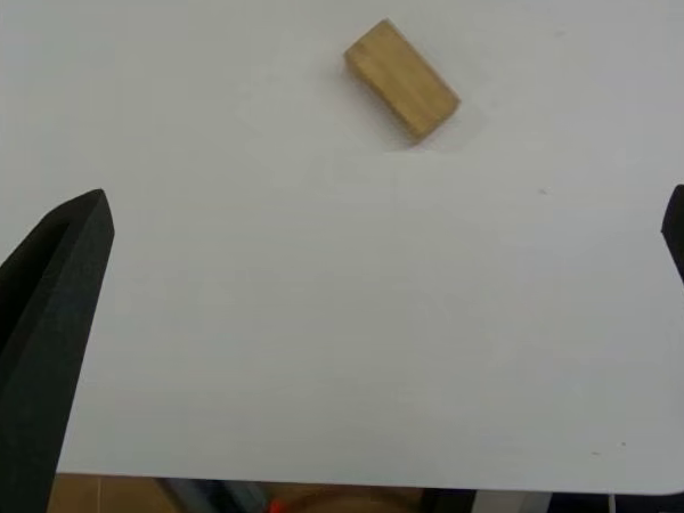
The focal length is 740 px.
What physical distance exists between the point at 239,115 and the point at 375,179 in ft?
0.277

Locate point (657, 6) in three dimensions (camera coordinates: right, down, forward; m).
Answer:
(0.177, -0.140, 0.407)

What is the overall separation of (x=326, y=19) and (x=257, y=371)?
201 millimetres

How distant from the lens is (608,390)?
0.404 meters

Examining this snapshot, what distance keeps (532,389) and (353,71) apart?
198 millimetres

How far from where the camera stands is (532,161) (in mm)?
408

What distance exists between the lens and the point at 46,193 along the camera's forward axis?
41.5 cm

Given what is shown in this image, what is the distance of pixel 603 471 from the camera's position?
403 millimetres

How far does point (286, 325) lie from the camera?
1.345ft

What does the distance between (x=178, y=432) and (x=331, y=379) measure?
0.296 feet

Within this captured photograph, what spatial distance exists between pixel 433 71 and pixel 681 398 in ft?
0.734

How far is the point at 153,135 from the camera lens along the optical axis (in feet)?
1.361

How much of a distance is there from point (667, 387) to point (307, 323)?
0.201 m

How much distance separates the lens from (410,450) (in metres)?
0.406

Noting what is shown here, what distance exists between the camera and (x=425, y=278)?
40.8 centimetres

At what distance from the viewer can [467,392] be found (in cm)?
40.6

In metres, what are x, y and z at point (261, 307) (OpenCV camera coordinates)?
(-0.045, 0.028, 0.411)

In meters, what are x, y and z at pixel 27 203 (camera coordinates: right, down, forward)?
(-0.178, -0.030, 0.416)
